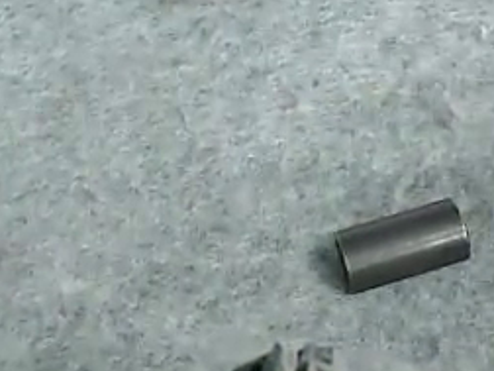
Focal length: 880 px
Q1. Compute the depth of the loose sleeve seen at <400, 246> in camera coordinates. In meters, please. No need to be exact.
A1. 0.23 meters from the camera.

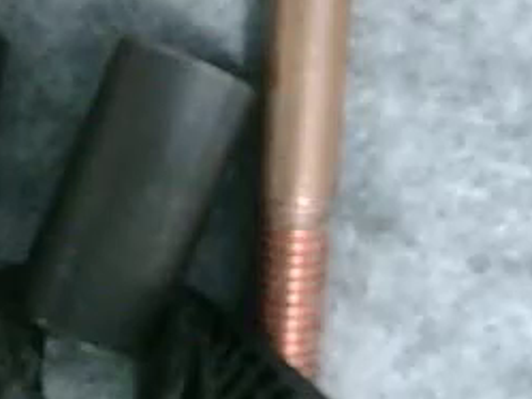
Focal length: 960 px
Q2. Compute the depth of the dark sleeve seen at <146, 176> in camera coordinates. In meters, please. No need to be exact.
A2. 0.11 meters from the camera.

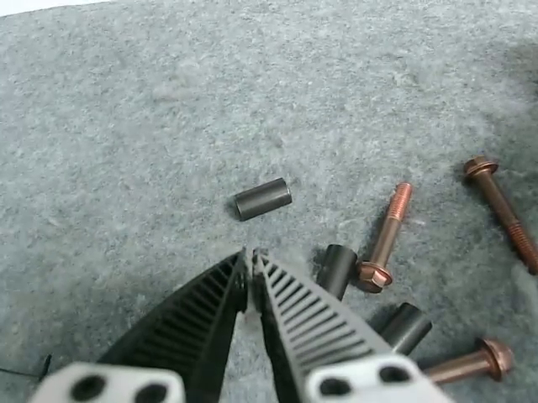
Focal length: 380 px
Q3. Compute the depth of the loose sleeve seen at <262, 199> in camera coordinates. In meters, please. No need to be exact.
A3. 0.23 meters from the camera.

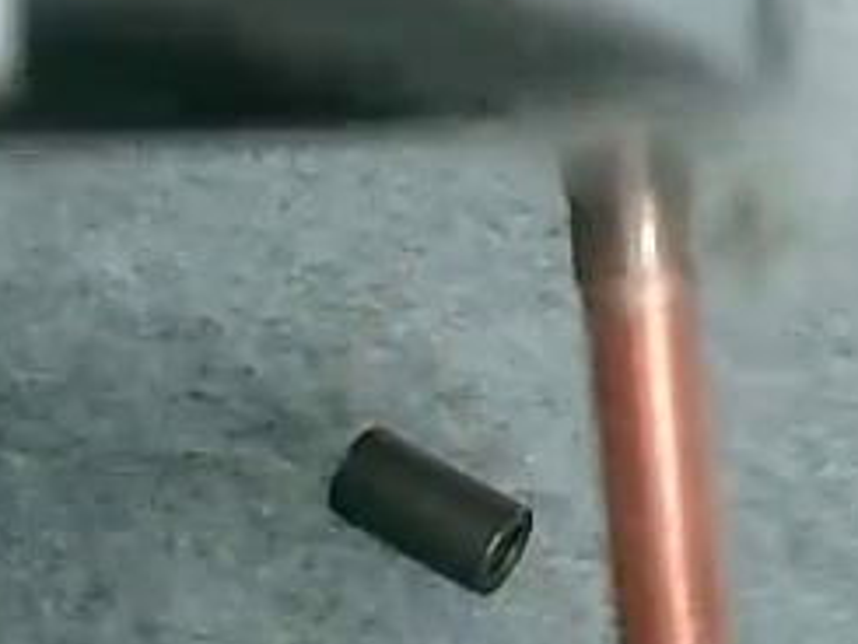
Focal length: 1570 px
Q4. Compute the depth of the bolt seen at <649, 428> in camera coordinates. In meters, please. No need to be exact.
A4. 0.12 meters from the camera.

